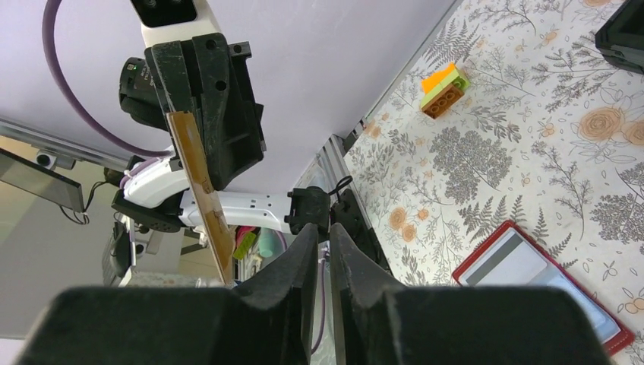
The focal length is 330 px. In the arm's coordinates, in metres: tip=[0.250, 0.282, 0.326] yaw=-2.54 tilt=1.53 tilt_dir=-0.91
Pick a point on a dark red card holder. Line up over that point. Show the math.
Dark red card holder: pixel (620, 341)
Going straight down, the gripper lands at: (606, 323)
Offset right in the image ≈ 0.097 m
Offset up in the image ≈ -0.067 m
Image right, in the arm's axes = (cos(yaw), sin(yaw)) = (cos(-2.54), sin(-2.54)) = (-0.824, -0.566)
Image up, in the arm's axes = (-sin(yaw), cos(yaw)) = (0.566, -0.824)
Move = offset right × image right + offset up × image up = 0.097 × (-0.824, -0.566) + (-0.067) × (0.566, -0.824) = (-0.118, 0.000) m
Goal = tip + move = (0.250, 0.282) + (-0.118, 0.000) = (0.132, 0.282) m
Distance to move = √((-0.118)² + 0.000²) = 0.118 m
Lined up before the move (within 0.02 m)? 0.118 ≥ 0.02, so no
